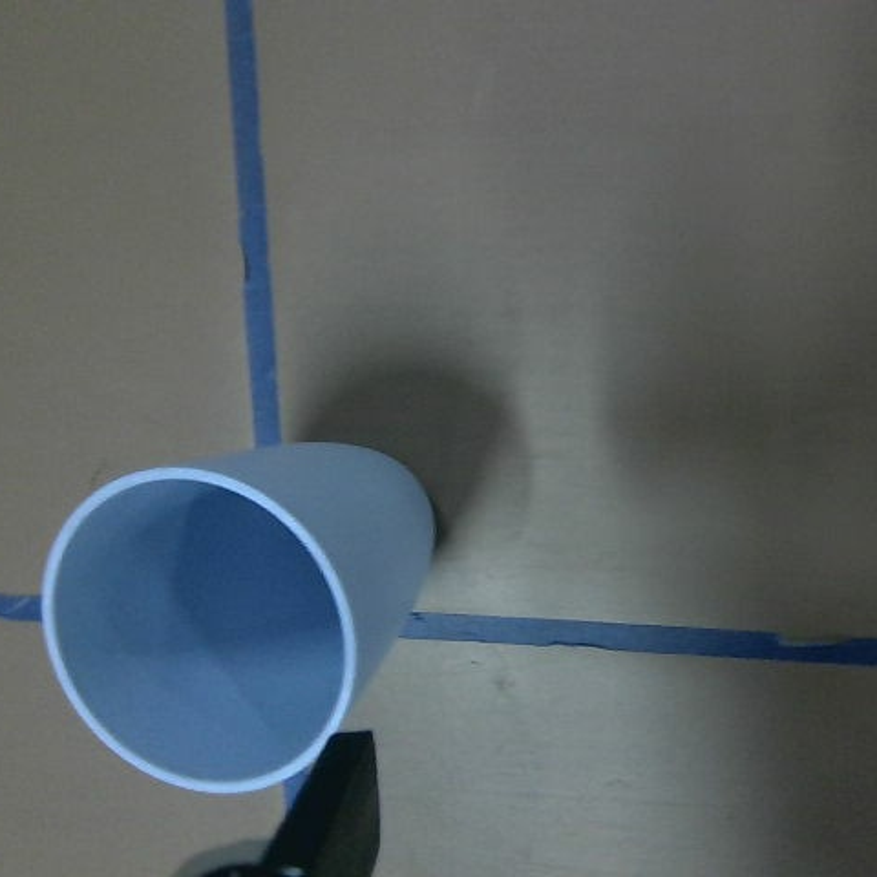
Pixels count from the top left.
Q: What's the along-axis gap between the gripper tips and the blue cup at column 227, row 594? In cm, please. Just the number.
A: 10.2
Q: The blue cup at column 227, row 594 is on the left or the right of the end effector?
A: left
